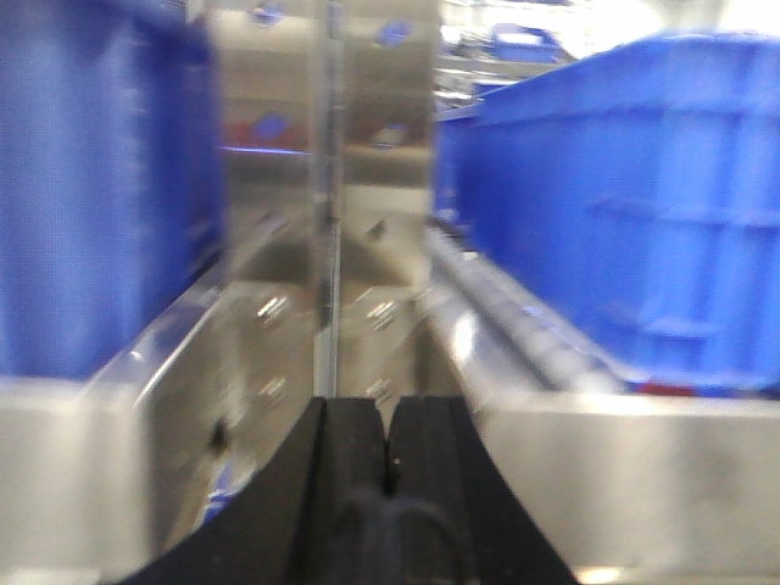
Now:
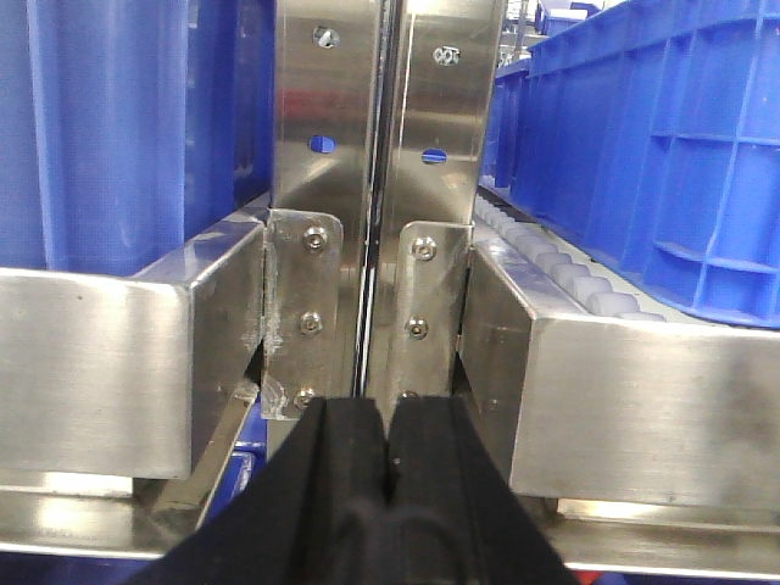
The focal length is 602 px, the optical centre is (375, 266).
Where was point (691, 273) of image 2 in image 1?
[635, 335]
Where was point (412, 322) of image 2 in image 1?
[375, 385]
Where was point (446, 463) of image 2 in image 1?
on the gripper
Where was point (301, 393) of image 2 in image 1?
hidden
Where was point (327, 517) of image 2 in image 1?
on the gripper
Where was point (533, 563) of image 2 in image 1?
on the gripper
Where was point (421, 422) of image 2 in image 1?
on the gripper
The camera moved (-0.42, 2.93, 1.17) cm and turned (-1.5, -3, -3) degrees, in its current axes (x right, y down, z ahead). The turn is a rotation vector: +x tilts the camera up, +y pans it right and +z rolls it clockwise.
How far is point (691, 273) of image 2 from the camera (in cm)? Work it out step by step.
In image 1: (635, 335)
Lens distortion: small
Corrected for the turn = (635, 335) rotated by (1.5, 3, 3) degrees = (669, 335)
Disparity in y = 335 - 273 = 62 px
Pixels from centre = 335 - 266 = 69 px
Depth = (focal length * move down - pixels from centre * move ahead) / disparity = (602 * 2.93 - 69 * 1.17) / 62 = (1763.86 - 80.73) / 62 = 1683.13 / 62 = 27.1 cm
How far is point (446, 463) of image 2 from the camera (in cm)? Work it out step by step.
In image 1: it moves with the camera, so can't triangulate
Depth ~ 8.8 cm
